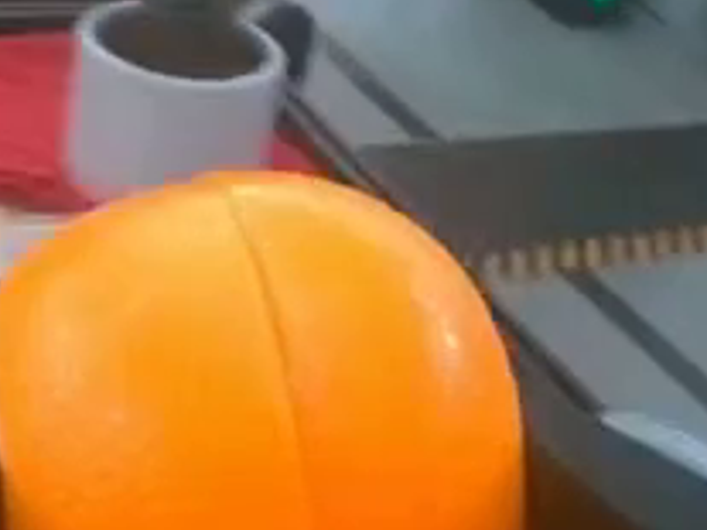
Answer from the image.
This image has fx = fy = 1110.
Please tell me the depth of the spot at 404,87 as seen from the camera. Round it. 276 cm
distance from the spot at 29,18 to the spot at 404,87? Round it. 216 cm
is the spot at 384,117 closer than 500 cm to the camera
Reply YES or NO. YES
Please report the distance between the lens and the spot at 626,210. Round it. 246 cm
Looking at this photo, what's the depth of the spot at 29,18? Round it. 64 cm
Which sits in front relative to the camera, the spot at 411,483 or the spot at 643,131? The spot at 411,483
Taking depth into account, what's the distance between the spot at 384,117 and the spot at 643,131? Round it. 66 cm
What is the depth value of the spot at 514,117? Round it. 273 cm
